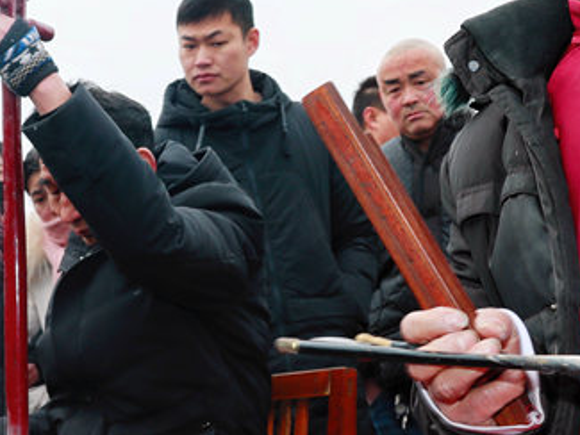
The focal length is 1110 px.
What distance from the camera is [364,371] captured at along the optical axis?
13.4 ft

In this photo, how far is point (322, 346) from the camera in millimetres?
1352

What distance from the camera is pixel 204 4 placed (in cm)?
448

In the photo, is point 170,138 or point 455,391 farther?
point 170,138

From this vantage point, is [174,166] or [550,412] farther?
[174,166]

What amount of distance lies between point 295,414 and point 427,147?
1468 mm

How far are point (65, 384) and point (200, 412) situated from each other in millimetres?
393

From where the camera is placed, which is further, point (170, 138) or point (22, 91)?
point (170, 138)

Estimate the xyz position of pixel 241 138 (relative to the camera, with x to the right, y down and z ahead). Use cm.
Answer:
(-18, -30, 429)

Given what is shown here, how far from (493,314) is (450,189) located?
20.3 inches

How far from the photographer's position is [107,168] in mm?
2790

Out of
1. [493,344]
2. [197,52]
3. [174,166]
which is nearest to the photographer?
[493,344]

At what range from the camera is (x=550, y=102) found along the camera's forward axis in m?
2.00

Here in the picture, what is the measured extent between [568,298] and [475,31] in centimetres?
57

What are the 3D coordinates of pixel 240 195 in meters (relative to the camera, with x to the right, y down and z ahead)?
(-0.14, -0.07, 3.28)

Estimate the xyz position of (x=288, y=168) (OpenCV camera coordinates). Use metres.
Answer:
(0.00, -0.19, 4.22)

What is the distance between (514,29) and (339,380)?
1.43 meters

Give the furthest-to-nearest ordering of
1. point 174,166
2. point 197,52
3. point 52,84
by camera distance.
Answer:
point 197,52
point 174,166
point 52,84

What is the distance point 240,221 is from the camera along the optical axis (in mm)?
3184

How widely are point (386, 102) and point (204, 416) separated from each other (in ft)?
6.79

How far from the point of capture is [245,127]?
4.30 metres

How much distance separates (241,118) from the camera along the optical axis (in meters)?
4.30

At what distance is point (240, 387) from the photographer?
9.89ft
